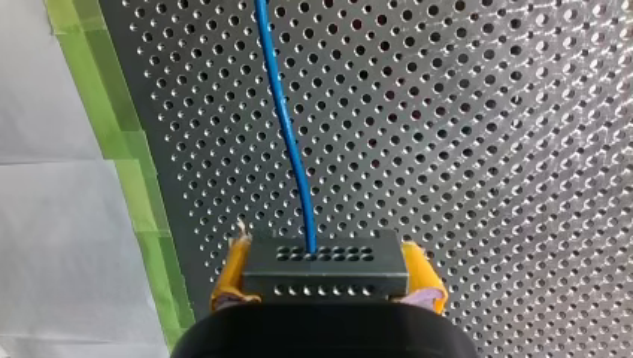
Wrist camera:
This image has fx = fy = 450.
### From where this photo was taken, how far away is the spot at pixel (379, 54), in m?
0.371 m.

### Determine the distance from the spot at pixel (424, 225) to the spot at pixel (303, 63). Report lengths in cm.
18.8 cm.

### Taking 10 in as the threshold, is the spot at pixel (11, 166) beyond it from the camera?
Yes.

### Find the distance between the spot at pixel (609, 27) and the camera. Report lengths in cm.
34.1 cm.

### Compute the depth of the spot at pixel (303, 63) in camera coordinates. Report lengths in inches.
15.1 in.

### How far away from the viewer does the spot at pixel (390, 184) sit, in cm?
41.6 cm.

